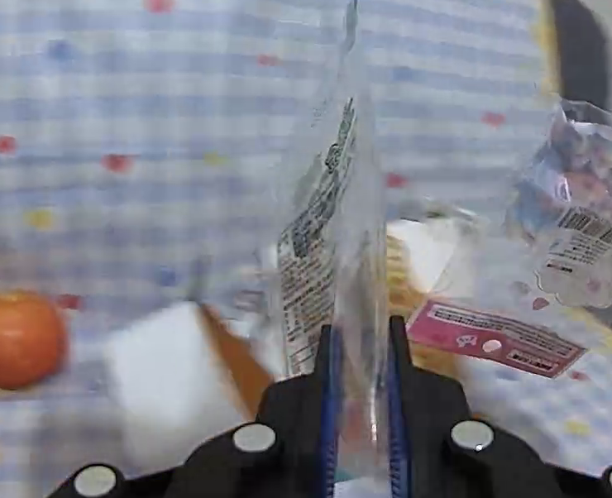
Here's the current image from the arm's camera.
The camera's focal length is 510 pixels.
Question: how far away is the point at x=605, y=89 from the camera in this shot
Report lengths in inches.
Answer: 20.7 inches

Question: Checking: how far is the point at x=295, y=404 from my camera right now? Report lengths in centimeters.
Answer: 9.1 centimeters

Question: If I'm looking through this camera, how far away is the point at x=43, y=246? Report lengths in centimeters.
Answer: 34.0 centimeters

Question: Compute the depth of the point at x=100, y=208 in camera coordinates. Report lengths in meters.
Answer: 0.343 meters

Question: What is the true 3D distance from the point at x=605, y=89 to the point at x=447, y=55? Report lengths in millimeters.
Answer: 251 millimeters

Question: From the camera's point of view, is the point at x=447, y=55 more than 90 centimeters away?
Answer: no

